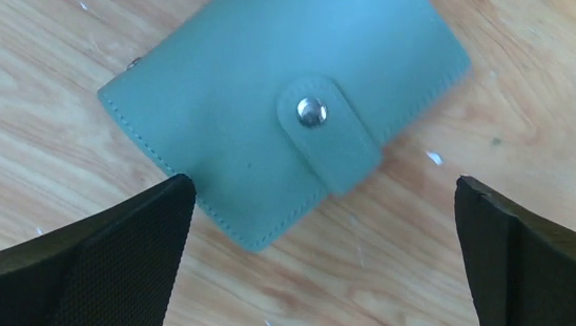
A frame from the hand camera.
Looking at this photo, what's the depth of the small metal snap at (x=311, y=111) in centimeters?
14.5 cm

Measure how far the point at (x=167, y=200) and the small metal snap at (x=311, y=111) are from each other. Report lengths in centimeters.
5.0 cm

Report the depth value at the point at (x=504, y=156). Report lengths in centimeters.
17.3 cm

Is the point at (x=423, y=265) out past 30 cm from the camera? (Y/N)
N

Depth of the point at (x=235, y=29) from the viewer in centimeters?
14.4 cm

